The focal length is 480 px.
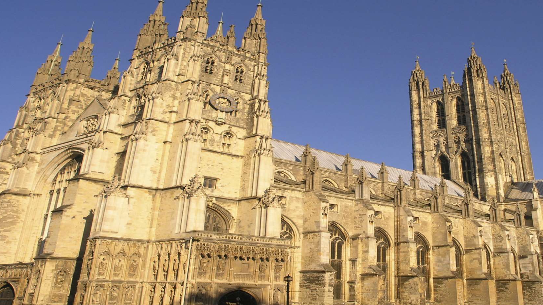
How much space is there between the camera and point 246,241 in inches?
1166

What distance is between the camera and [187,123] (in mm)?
33312

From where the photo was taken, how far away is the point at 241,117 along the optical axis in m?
37.4

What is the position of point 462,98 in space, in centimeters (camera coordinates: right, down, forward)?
(2892, -810, 7217)

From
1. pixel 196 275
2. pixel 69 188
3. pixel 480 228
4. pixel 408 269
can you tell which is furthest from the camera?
pixel 480 228

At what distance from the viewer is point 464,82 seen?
7227cm

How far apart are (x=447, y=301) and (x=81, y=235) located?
31296mm

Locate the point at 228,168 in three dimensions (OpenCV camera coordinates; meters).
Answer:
(-3.13, 1.18, 35.17)

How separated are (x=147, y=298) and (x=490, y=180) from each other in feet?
172

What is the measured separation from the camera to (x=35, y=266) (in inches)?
1237

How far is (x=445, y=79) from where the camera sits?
245ft

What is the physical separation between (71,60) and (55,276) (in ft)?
74.4

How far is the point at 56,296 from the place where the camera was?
30596 millimetres

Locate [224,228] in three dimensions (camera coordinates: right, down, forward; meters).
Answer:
(-3.30, 5.35, 33.62)

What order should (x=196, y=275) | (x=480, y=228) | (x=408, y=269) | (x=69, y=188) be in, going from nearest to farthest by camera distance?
1. (x=196, y=275)
2. (x=69, y=188)
3. (x=408, y=269)
4. (x=480, y=228)

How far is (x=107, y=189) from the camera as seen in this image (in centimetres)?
3011

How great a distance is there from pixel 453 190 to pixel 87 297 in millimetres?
50171

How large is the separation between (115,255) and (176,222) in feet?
13.6

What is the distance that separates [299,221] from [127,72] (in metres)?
18.7

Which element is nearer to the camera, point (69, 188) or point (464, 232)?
point (69, 188)

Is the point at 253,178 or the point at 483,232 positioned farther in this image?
the point at 483,232

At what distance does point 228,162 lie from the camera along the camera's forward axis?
1391 inches

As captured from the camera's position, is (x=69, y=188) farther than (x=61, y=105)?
No
